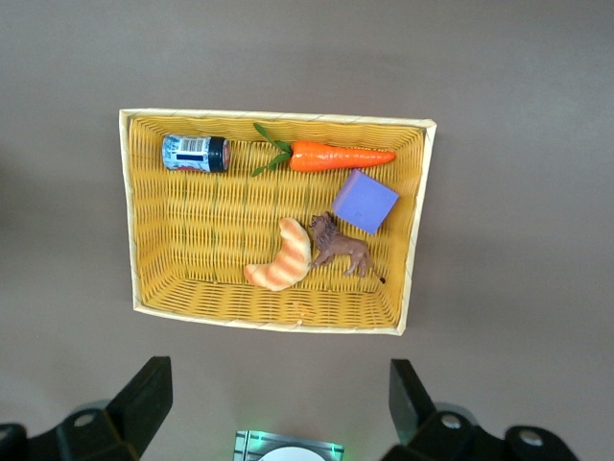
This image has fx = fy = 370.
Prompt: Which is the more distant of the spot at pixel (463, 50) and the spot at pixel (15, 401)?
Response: Given the spot at pixel (463, 50) and the spot at pixel (15, 401), the farther one from the lens is the spot at pixel (15, 401).

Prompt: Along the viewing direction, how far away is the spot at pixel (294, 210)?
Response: The spot at pixel (294, 210) sits 0.542 m from the camera.

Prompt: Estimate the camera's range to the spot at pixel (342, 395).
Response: The spot at pixel (342, 395) has a depth from the camera of 0.626 m.

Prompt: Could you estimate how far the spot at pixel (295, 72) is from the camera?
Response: The range from the camera to the spot at pixel (295, 72) is 0.494 m.

